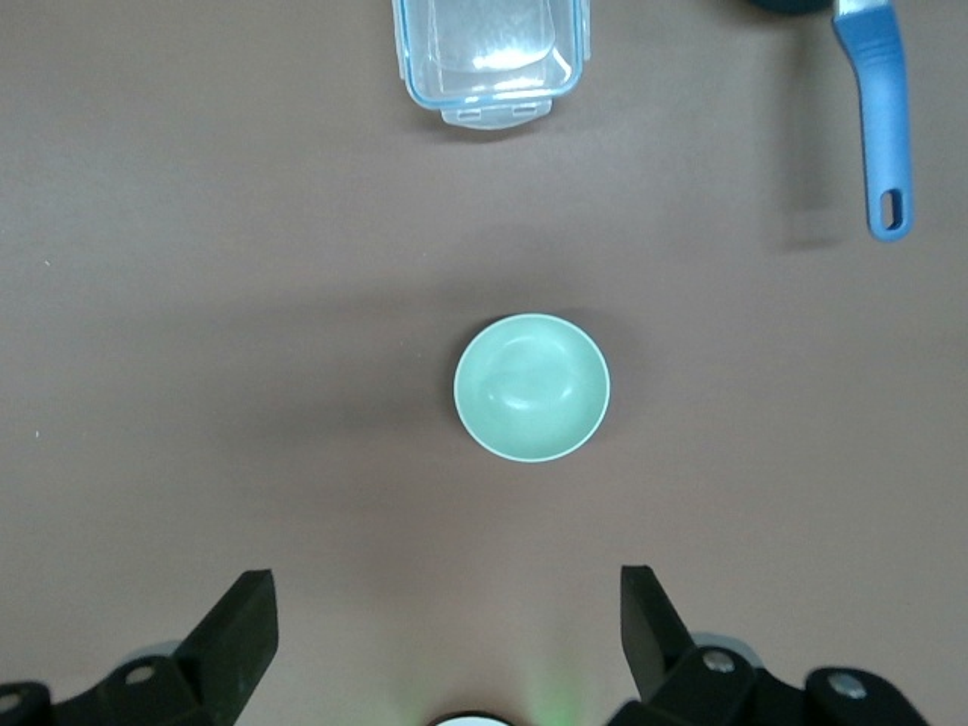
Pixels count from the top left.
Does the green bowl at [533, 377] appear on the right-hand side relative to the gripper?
Yes.
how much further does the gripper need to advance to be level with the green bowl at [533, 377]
0.384 meters.
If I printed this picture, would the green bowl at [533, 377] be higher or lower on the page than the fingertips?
Higher.
